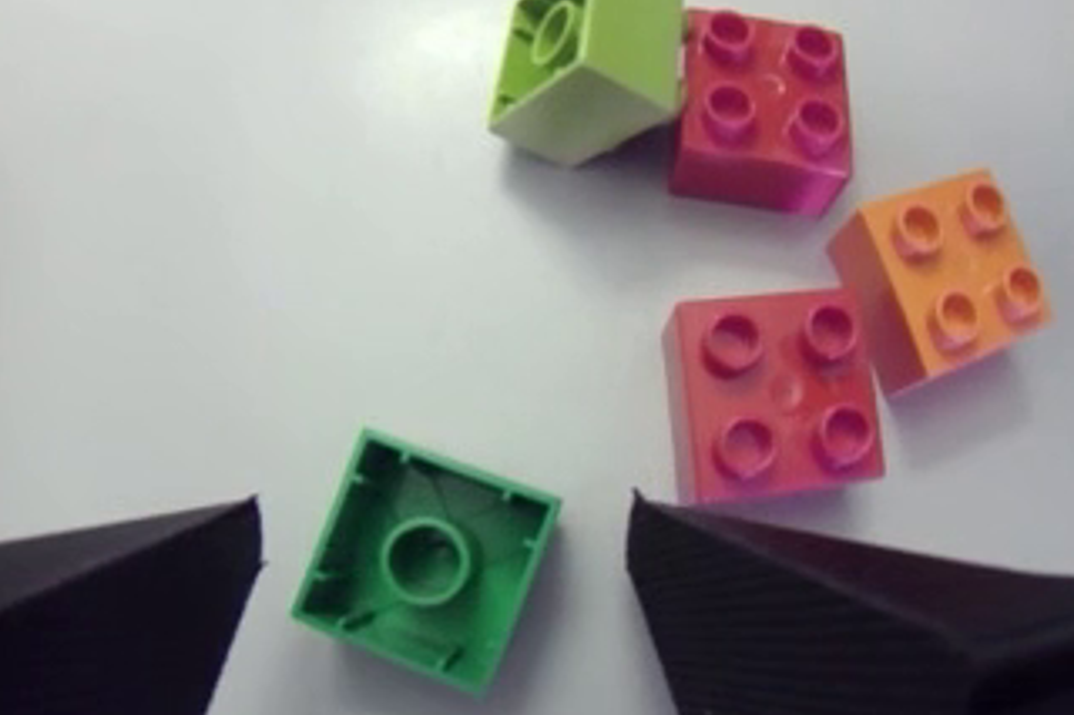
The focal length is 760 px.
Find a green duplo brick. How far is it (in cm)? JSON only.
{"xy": [431, 545], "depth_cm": 11.3}
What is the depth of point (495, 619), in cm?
10.8
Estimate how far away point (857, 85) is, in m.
0.140
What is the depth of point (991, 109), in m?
0.133
